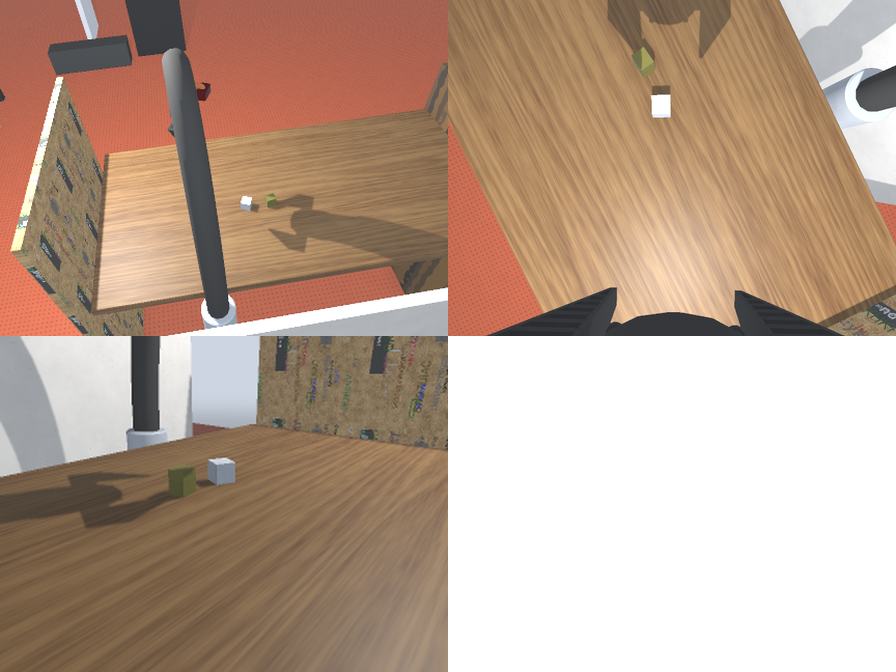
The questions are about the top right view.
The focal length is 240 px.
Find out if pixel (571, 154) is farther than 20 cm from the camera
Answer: Yes.
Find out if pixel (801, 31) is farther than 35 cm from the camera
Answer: Yes.
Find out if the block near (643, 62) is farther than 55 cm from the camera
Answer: No.
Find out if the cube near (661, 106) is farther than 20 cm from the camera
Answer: Yes.
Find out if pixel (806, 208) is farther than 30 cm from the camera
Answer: Yes.
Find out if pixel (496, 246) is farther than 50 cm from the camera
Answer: Yes.
